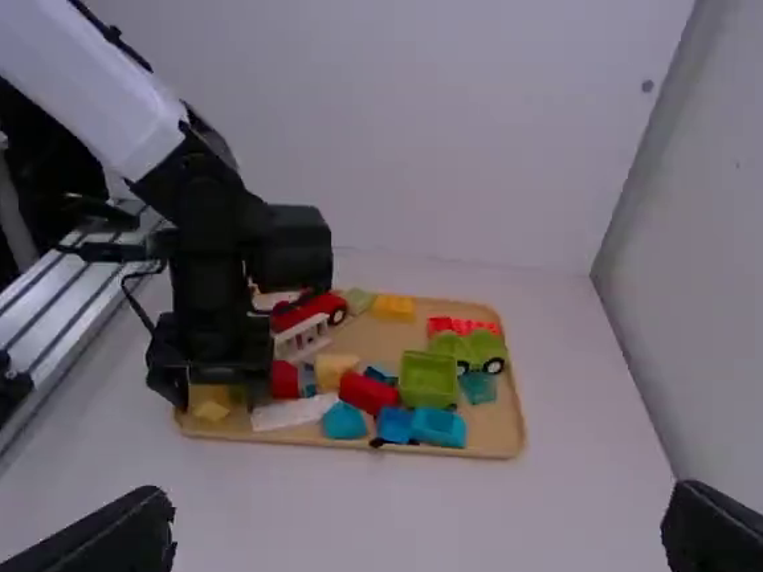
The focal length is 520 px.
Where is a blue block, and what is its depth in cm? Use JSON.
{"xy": [343, 423], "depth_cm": 53.6}
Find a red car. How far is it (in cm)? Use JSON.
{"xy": [288, 313], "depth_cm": 65.4}
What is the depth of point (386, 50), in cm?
67.1
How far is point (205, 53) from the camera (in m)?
0.68
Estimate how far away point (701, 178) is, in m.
0.63
